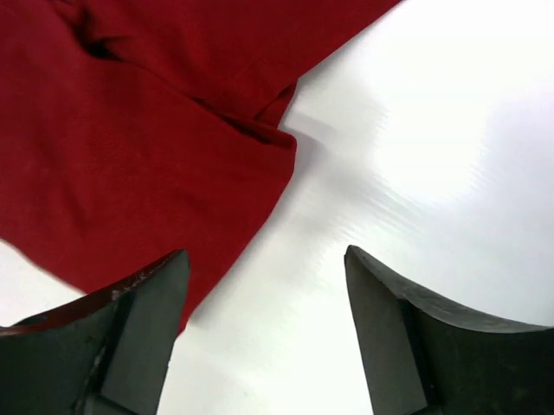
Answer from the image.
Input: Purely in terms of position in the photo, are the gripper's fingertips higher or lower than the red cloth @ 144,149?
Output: Lower
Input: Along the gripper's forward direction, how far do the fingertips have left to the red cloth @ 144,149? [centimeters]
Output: Around 10.4 centimeters
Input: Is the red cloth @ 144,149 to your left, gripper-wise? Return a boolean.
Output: True
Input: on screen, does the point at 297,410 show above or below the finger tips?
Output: Below
